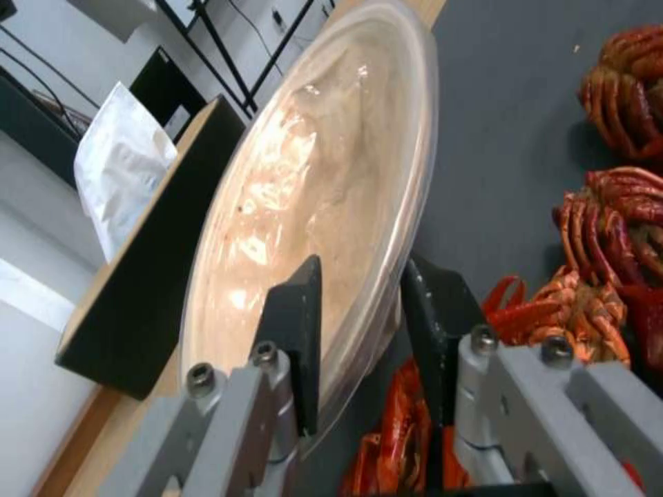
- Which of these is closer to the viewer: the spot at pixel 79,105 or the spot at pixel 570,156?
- The spot at pixel 570,156.
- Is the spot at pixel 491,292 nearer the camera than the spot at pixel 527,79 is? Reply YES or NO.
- YES.
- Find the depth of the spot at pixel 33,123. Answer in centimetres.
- 41.0 cm.
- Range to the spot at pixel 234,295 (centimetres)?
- 18.5 cm.
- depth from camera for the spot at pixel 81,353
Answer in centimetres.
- 26.1 cm.
